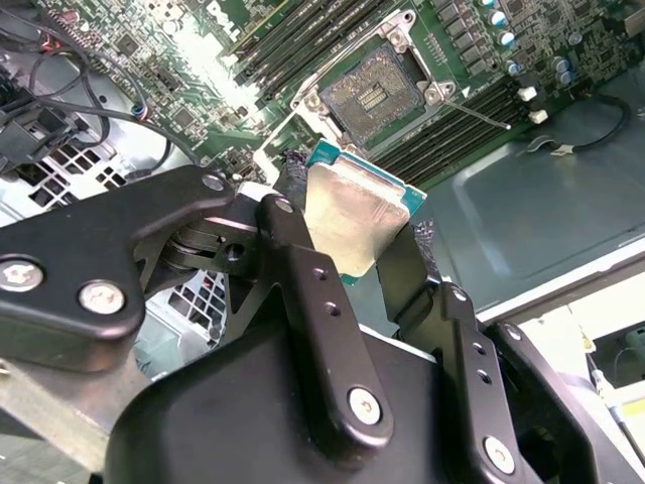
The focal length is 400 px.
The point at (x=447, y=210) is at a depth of 11.7 inches.
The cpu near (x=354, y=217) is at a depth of 5.8 inches.
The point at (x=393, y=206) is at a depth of 5.8 inches.
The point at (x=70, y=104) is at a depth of 10.9 inches.
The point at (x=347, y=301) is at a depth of 3.3 inches.
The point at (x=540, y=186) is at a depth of 10.1 inches.
